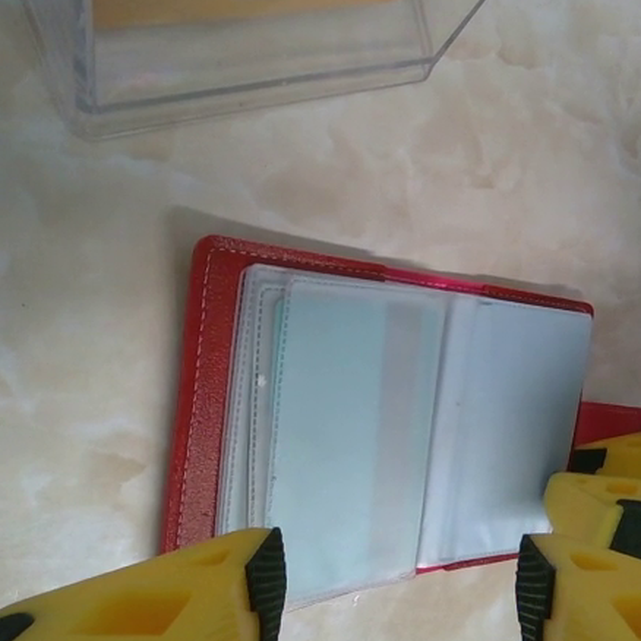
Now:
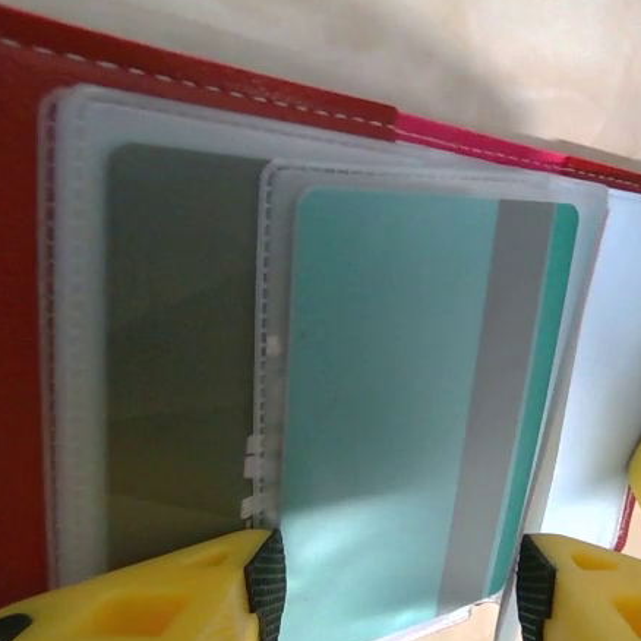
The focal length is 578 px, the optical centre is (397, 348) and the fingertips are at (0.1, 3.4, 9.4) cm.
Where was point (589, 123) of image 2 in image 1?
[486, 259]
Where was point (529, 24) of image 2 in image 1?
[445, 212]
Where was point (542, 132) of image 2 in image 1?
[457, 266]
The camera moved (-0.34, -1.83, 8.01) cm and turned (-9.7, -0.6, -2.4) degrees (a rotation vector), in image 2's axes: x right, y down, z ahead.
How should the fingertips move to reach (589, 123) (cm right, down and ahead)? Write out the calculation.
In image 1: (486, 259)
Lens distortion: small
With the camera's turn undone = (486, 259) rotated by (9.7, 0.6, 2.4) degrees = (502, 159)
Parallax in x = 502 - 589 = -87 px
Pixels from centre = 502 - 397 = 105 px
Depth = (focal length × move right - pixels from centre × move ahead) / parallax = (578 × (-0.34) - 105 × 8.01) / (-87) = (-196.52 - 841.05) / (-87) = -1037.57 / (-87) = 11.9 cm
Right of the camera = (x - centre x) × depth / focal length = (589 - 397) × 11.9 / 578 = 4.0 cm
Down from the camera = (y - centre y) × depth / focal length = (123 - 348) × 11.9 / 578 = -4.6 cm
From the fingertips = (right, down, depth) - fingertips = (4.0, -4.6, 11.9) - (0.1, 3.4, 9.4) = (3.9, -8.0, 2.5) cm
Would closing now pinch that exact spot? no
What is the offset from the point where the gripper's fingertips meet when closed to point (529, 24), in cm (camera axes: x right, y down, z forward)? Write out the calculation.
In image 1: (445, 212)
Lens distortion: small
With the camera's turn undone = (445, 212) rotated by (9.7, 0.6, 2.4) degrees = (462, 106)
Parallax in y = 106 - 24 = 82 px
Pixels from centre = 106 - 348 = -242 px
Depth = (focal length × move down - pixels from centre × move ahead) / parallax = (578 × (-1.83) - (-242) × 8.01) / 82 = (-1057.74 - (-1938.42)) / 82 = 880.68 / 82 = 10.7 cm
Right of the camera = (x - centre x) × depth / focal length = (529 - 397) × 10.7 / 578 = 2.4 cm
Down from the camera = (y - centre y) × depth / focal length = (24 - 348) × 10.7 / 578 = -6.0 cm
From the fingertips = (right, down, depth) - fingertips = (2.4, -6.0, 10.7) - (0.1, 3.4, 9.4) = (2.3, -9.4, 1.3) cm
Would closing now pinch that exact spot? no
